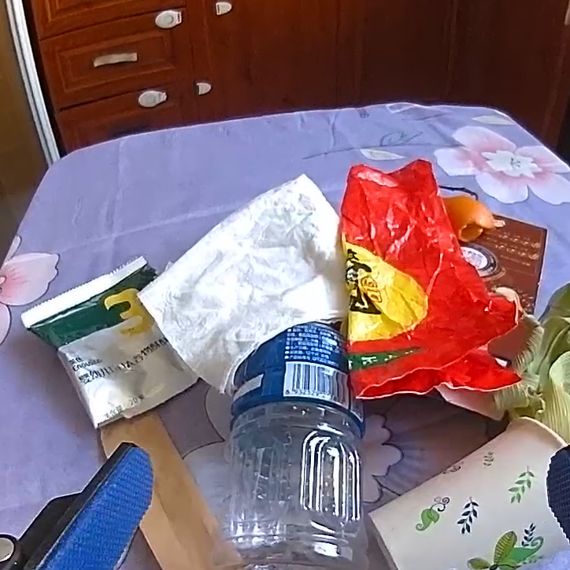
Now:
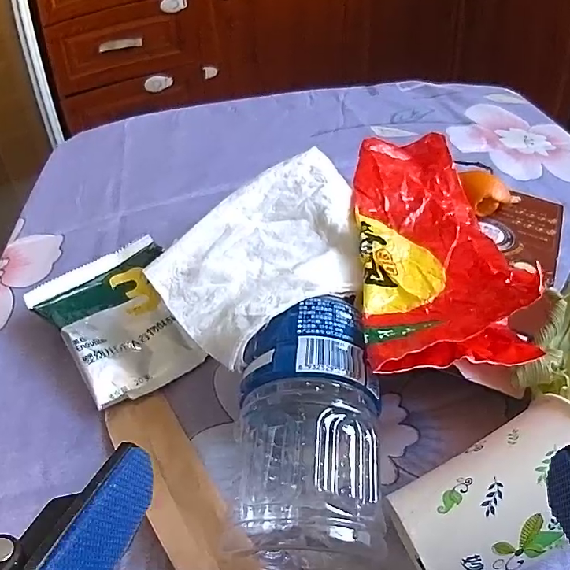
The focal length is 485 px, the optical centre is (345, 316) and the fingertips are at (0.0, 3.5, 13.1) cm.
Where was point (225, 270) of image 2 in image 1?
[217, 295]
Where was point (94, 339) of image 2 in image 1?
[90, 359]
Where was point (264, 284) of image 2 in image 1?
[253, 310]
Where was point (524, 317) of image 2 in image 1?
[502, 344]
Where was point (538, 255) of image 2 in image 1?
[519, 280]
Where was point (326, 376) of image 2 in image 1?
[312, 401]
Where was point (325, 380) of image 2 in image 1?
[311, 404]
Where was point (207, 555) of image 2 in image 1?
[198, 568]
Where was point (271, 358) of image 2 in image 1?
[260, 382]
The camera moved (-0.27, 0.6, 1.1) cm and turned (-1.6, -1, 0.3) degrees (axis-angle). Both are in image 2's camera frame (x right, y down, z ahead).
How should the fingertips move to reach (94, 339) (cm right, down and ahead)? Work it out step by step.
In image 1: (90, 359)
Lens distortion: too large to triangulate
Estimated depth ≈ 26.2 cm
Right of the camera ≈ -15.0 cm
Down from the camera ≈ 1.4 cm
Offset = (right, down, depth) − fingertips = (-15.0, 1.4, 26.2) − (0.0, 3.5, 13.1) = (-15.0, -2.1, 13.1) cm
Would closing now pinch that exact spot? no
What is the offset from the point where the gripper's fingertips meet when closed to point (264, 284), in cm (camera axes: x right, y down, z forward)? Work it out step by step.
In image 1: (253, 310)
Lens distortion: small
With the camera's turn undone = (253, 310) rotated by (1.6, 1, -0.3) degrees = (262, 297)
Shift in y = 297 − 284 = 13 px
Pixels from centre = 297 − 316 = -19 px
Depth = (focal length × move down − pixels from centre × move ahead) / shift = (485 × 0.6 − (-19) × 1.1) / 13 = (291 − (-20.9)) / 13 = 311.9 / 13 = 24.0 cm
Right of the camera = (x − centre x) × depth / focal length = (264 − 345) × 24.0 / 485 = -4.0 cm
Down from the camera = (y − centre y) × depth / focal length = (284 − 316) × 24.0 / 485 = -1.6 cm
Offset = (right, down, depth) − fingertips = (-4.0, -1.6, 24.0) − (0.0, 3.5, 13.1) = (-4.0, -5.1, 10.9) cm
Would closing now pinch that exact spot? no
